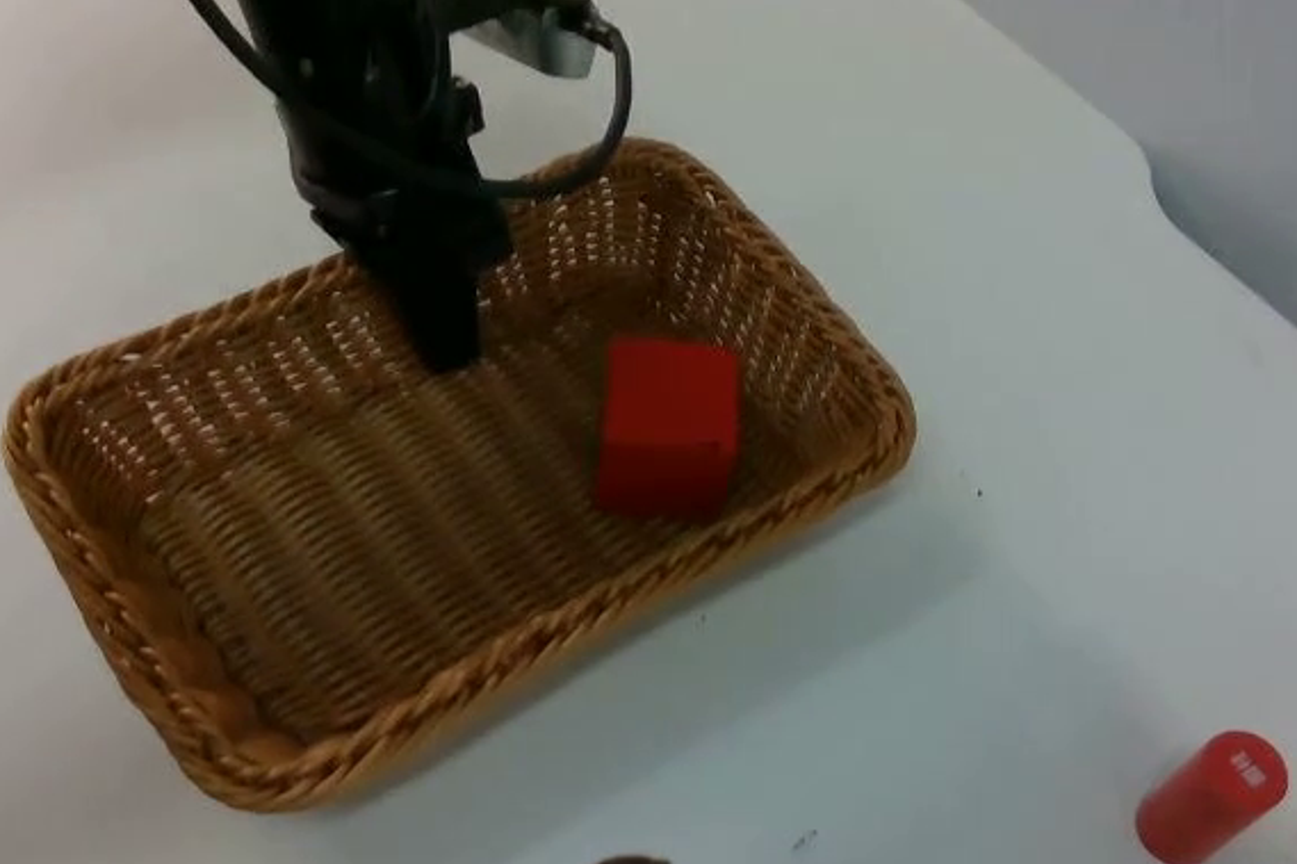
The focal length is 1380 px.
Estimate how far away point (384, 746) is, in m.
0.448
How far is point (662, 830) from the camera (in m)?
0.492
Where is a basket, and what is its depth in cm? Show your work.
Location: (322, 543)
Endpoints: (94, 637), (800, 267)
Size in the image = sqrt((800 - 94)**2 + (637 - 267)**2) = 797 px
Actual size ~ 29.5 cm
Depth = focal length * actual size / size in the image = 1380 * 29.5 / 797 = 51.1 cm
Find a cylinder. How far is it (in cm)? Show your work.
Location: (1229, 783)
Endpoints: (1183, 766), (1238, 830)
Size in the image = sqrt((1238 - 1183)**2 + (830 - 766)**2) = 84 px
Actual size ~ 2.7 cm
Depth = focal length * actual size / size in the image = 1380 * 2.7 / 84 = 44.4 cm
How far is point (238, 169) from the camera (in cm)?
63.8
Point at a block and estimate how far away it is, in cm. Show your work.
Location: (671, 390)
Endpoints: (661, 516), (678, 342)
Size in the image = sqrt((678 - 661)**2 + (516 - 342)**2) = 175 px
Actual size ~ 6.7 cm
Depth = focal length * actual size / size in the image = 1380 * 6.7 / 175 = 52.8 cm
